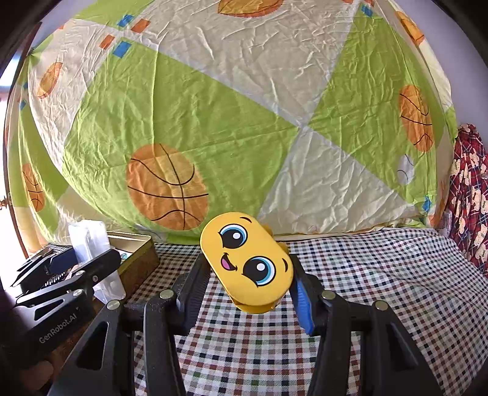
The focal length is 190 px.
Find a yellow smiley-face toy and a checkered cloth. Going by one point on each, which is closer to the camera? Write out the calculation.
Yellow smiley-face toy: at (253, 267), depth: about 9.3 cm
Checkered cloth: at (234, 352), depth: about 14.7 cm
Comparison: 9.3 < 14.7
Answer: yellow smiley-face toy
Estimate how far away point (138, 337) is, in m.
0.15
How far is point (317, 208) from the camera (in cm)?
31.3
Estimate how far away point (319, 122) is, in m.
0.27
